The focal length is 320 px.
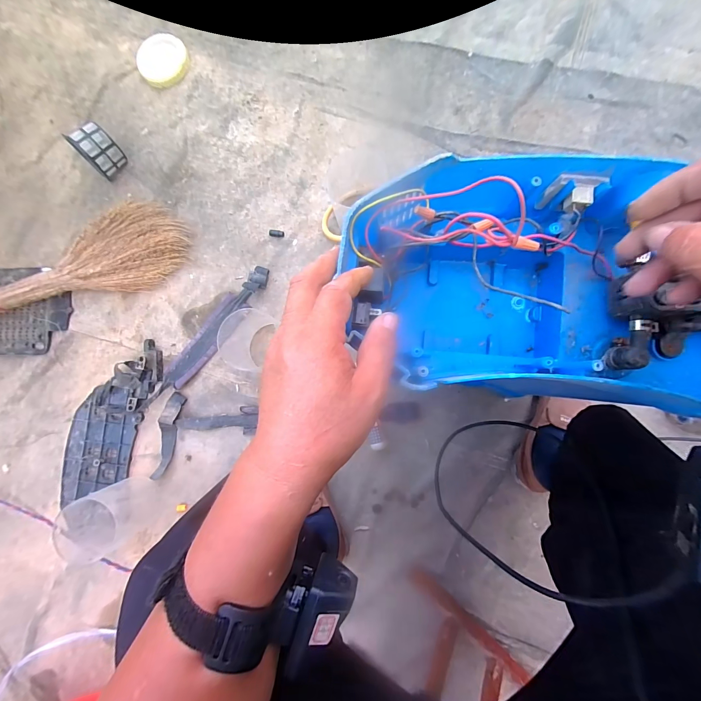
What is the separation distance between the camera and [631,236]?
0.201 m

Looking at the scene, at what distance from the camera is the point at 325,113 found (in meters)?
0.766

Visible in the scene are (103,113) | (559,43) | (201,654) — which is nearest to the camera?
(201,654)

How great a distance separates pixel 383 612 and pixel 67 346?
0.941 metres

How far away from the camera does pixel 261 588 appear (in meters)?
0.185

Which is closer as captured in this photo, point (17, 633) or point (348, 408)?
point (348, 408)

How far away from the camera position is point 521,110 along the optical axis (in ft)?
2.324

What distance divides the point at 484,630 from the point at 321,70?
1.279 meters

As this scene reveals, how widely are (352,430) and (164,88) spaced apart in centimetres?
104.7

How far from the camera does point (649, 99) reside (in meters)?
0.677

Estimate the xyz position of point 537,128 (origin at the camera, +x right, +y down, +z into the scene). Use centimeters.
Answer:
(41.5, -49.1, 70.5)

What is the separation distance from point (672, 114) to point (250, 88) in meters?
0.945

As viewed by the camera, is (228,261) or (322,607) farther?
(228,261)

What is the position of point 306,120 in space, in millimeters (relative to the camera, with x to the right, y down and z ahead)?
(-107, -555, 768)

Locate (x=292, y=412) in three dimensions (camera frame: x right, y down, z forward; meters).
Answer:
(-0.034, 0.036, 0.184)

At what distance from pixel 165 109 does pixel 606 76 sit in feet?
3.340

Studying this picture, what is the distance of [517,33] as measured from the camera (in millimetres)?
731

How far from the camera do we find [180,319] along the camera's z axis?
0.757 m

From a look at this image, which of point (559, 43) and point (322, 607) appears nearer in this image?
point (322, 607)

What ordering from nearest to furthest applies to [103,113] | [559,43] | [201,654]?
[201,654]
[559,43]
[103,113]

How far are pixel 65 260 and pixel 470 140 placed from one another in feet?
3.210

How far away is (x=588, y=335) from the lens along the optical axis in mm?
291

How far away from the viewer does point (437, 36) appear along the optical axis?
29.56 inches
